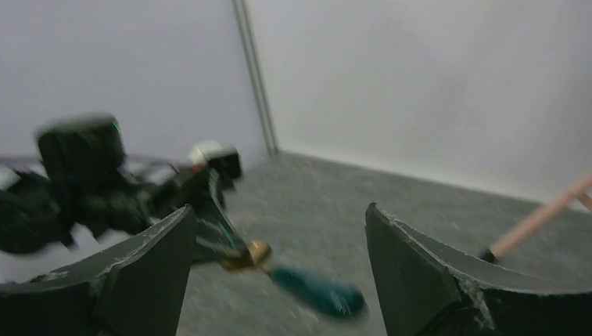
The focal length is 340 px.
(1) When you look at this photo, can you tell me which of the two, the point at x=383, y=123 or the point at x=227, y=9, is positioned farther away from the camera that took it?
(1) the point at x=383, y=123
(2) the point at x=227, y=9
Solution: (2)
(2) Not the pixel distance, the real one: how far is the point at x=227, y=9 from the point at x=520, y=119?
(1) 35 cm
(2) 307 cm
(3) 72 cm
(4) 149 cm
Solution: (3)
(3) Depth of the point at x=520, y=119 from the viewer?
(1) 57 cm
(2) 110 cm
Solution: (1)
(4) What's the extra depth of the point at x=391, y=117 beyond the point at x=289, y=246?
(1) 62 cm
(2) 31 cm
(3) 8 cm
(4) 16 cm
Solution: (4)
(5) From the camera's viewpoint, is the point at x=387, y=318 closer in than the point at x=389, y=120?
(1) Yes
(2) No
Solution: (1)
(6) What is the true 3D distance from the point at x=389, y=120 to the point at x=383, y=123?
(1) 10 cm
(2) 2 cm
(3) 6 cm
(4) 3 cm
Solution: (2)
